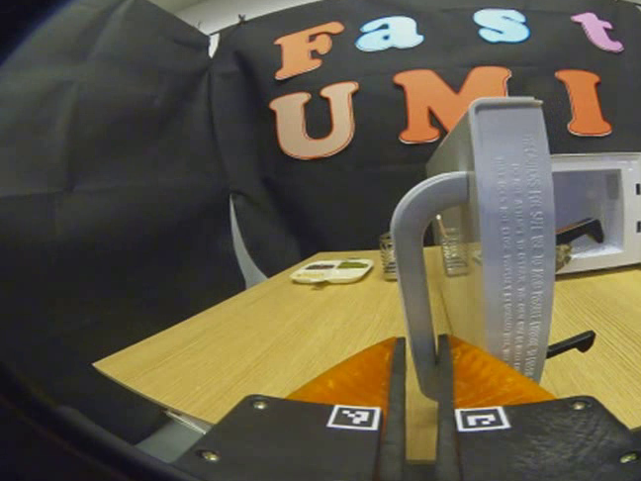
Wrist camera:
What's the z-distance of point (290, 203) from the camera (cm)? Roughly is fine.
117 cm
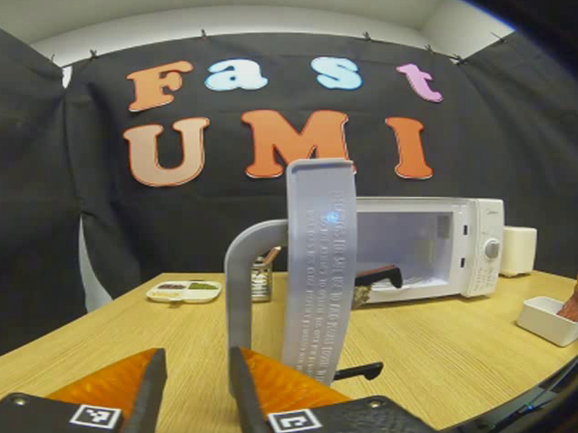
What's the z-distance of point (210, 76) from the camera (cm)? Roughly is fine.
102 cm
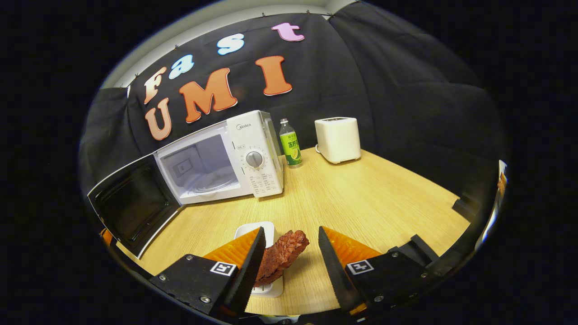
What's the z-distance of point (331, 67) from the camera (cm)? Roughly is fine.
59 cm
